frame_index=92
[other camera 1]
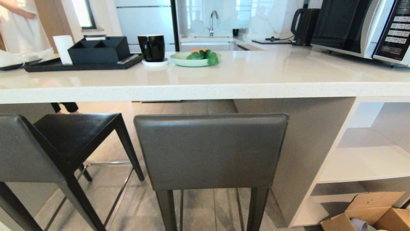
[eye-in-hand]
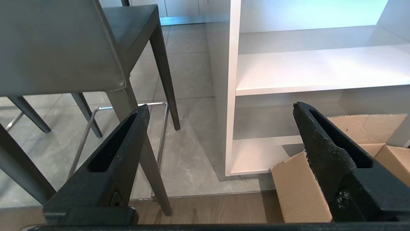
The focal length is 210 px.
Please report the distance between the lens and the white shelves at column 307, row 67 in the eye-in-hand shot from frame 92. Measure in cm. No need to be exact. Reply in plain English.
The depth at the white shelves at column 307, row 67 in the eye-in-hand shot from frame 92 is 52 cm.
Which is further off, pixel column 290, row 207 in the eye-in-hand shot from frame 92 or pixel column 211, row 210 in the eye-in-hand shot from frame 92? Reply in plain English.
Between pixel column 290, row 207 in the eye-in-hand shot from frame 92 and pixel column 211, row 210 in the eye-in-hand shot from frame 92, the one lying at greater depth is pixel column 211, row 210 in the eye-in-hand shot from frame 92.
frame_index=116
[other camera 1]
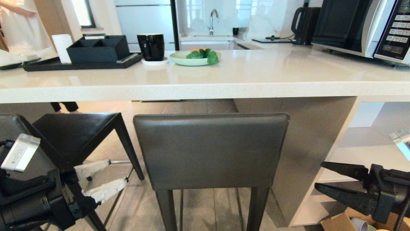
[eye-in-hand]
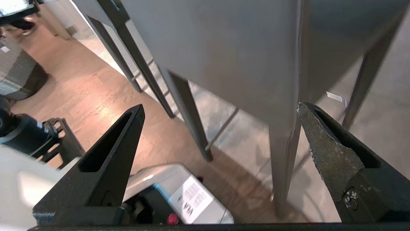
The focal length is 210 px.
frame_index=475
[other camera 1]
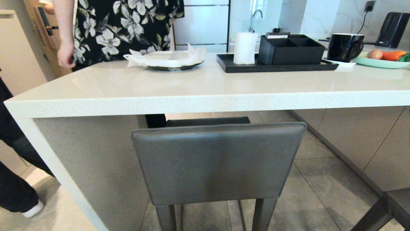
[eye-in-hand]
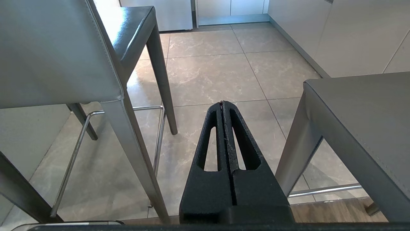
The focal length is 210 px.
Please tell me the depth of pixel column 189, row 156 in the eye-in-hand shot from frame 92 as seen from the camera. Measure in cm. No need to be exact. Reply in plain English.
In camera coordinates, pixel column 189, row 156 in the eye-in-hand shot from frame 92 has a depth of 89 cm.
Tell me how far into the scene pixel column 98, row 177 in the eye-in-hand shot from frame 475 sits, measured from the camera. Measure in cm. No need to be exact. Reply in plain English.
The depth at pixel column 98, row 177 in the eye-in-hand shot from frame 475 is 83 cm.
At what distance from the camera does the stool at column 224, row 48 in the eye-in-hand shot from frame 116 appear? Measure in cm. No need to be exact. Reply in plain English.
The depth of the stool at column 224, row 48 in the eye-in-hand shot from frame 116 is 26 cm.
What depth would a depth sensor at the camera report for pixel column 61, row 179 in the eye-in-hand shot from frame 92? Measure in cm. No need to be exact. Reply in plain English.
Pixel column 61, row 179 in the eye-in-hand shot from frame 92 lies at roughly 84 cm from the camera.
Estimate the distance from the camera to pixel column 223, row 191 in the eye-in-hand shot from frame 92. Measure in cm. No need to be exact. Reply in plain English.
From where the picture was taken, pixel column 223, row 191 in the eye-in-hand shot from frame 92 is about 76 cm away.
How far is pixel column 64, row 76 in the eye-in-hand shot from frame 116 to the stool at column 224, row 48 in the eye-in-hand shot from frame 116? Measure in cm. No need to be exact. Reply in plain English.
Pixel column 64, row 76 in the eye-in-hand shot from frame 116 and the stool at column 224, row 48 in the eye-in-hand shot from frame 116 sit about 192 cm from each other.
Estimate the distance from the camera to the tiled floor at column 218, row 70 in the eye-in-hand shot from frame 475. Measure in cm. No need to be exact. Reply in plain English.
From the lens, the tiled floor at column 218, row 70 in the eye-in-hand shot from frame 475 is about 140 cm away.
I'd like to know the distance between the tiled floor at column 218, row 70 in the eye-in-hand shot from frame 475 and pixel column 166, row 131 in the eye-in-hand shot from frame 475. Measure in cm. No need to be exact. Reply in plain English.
The segment joining the tiled floor at column 218, row 70 in the eye-in-hand shot from frame 475 and pixel column 166, row 131 in the eye-in-hand shot from frame 475 has a length of 61 cm.
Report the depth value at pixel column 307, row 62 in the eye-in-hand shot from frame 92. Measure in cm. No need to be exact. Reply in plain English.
The range from the camera to pixel column 307, row 62 in the eye-in-hand shot from frame 92 is 53 cm.
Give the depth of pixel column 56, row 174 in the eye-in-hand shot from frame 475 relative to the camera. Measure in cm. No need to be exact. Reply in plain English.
Measured from the camera, pixel column 56, row 174 in the eye-in-hand shot from frame 475 is 85 cm away.
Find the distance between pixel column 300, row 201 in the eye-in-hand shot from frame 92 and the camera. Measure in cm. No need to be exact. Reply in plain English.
Measured from the camera, pixel column 300, row 201 in the eye-in-hand shot from frame 92 is 54 cm away.
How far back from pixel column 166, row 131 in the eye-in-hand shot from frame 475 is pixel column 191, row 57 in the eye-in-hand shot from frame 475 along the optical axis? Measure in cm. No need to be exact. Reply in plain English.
Behind pixel column 166, row 131 in the eye-in-hand shot from frame 475, at a greater camera distance, sits pixel column 191, row 57 in the eye-in-hand shot from frame 475, by 55 cm.
